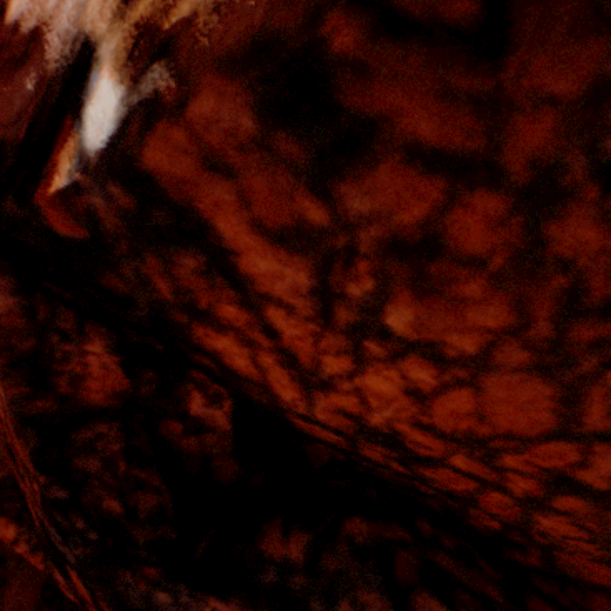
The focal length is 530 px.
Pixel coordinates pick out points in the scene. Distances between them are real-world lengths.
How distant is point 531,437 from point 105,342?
3.09 meters

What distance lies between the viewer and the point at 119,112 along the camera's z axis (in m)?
2.78

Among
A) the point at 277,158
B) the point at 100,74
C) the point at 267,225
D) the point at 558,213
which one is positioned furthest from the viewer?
the point at 100,74

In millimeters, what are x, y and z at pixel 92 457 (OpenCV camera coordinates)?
(-1808, 1312, 4646)

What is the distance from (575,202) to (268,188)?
1344 millimetres

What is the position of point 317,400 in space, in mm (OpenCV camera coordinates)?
(94, 681, 3744)

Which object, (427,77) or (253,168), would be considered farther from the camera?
(253,168)

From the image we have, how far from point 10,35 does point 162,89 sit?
1.85 metres

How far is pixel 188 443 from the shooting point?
441 cm

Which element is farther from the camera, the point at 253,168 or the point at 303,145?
the point at 253,168

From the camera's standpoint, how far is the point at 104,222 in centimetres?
315

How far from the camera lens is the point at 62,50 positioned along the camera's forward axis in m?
3.26

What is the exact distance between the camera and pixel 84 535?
4.83 metres

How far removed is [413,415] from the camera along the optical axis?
3.35 meters

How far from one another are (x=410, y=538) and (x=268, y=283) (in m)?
3.05

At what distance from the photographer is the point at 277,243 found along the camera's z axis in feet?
9.25

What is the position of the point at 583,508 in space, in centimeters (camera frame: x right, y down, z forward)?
(179, 130, 320)

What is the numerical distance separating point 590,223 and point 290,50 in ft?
4.49

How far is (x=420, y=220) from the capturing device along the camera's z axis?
2311mm

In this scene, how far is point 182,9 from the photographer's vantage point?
2586 millimetres

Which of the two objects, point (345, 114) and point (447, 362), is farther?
point (447, 362)

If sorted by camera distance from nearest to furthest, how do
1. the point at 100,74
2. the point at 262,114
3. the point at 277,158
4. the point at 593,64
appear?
1. the point at 593,64
2. the point at 262,114
3. the point at 277,158
4. the point at 100,74

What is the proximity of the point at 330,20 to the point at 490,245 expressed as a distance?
1056mm
